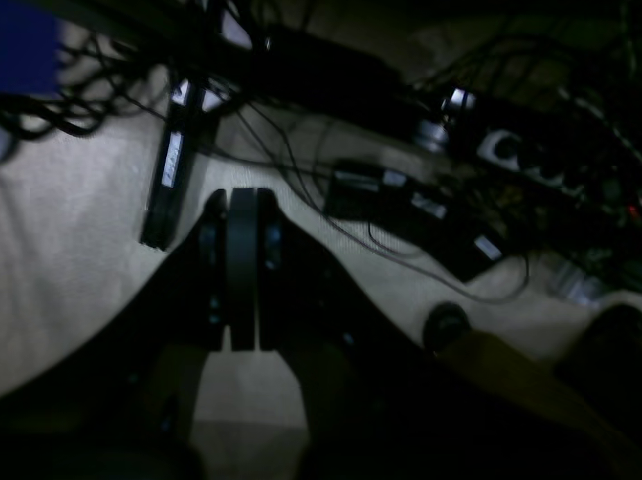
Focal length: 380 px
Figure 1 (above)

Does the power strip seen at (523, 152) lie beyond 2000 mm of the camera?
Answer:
Nope
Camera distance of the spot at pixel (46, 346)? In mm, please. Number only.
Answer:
870
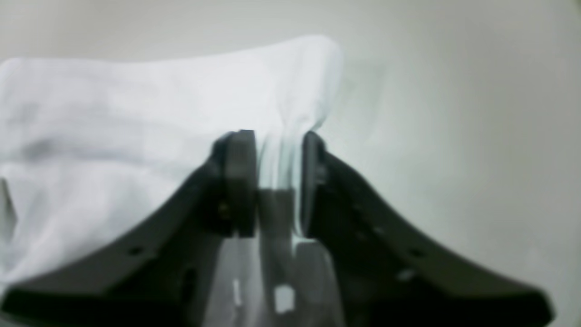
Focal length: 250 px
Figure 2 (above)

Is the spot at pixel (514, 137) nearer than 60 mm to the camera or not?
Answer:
Nope
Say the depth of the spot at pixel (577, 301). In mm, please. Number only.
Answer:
132
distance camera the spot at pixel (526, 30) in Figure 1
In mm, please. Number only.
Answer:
699
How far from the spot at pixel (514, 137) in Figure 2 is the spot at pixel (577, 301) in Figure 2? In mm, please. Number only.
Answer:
95
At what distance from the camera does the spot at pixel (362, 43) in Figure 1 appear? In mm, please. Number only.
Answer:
696
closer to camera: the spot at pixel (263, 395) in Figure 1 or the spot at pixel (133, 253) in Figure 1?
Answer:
spot at pixel (133, 253) in Figure 1
